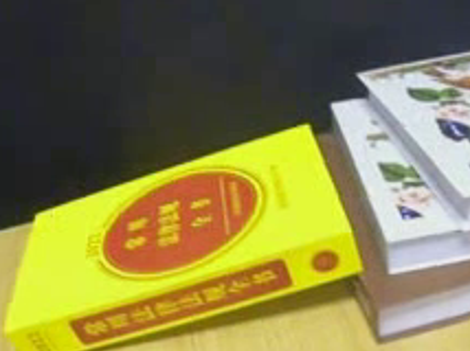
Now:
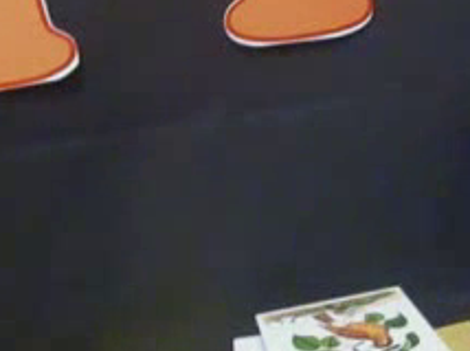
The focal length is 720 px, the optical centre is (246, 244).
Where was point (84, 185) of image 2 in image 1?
out of view
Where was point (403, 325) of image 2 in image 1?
out of view
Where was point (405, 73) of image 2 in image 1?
out of view
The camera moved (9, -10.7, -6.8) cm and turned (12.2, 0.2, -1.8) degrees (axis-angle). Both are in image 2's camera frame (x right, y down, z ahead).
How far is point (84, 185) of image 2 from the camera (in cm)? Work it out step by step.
In image 1: out of view, so can't triangulate
Estimated depth: about 75.1 cm
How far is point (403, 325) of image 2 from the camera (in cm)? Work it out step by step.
In image 1: out of view, so can't triangulate
Estimated depth: about 63.1 cm
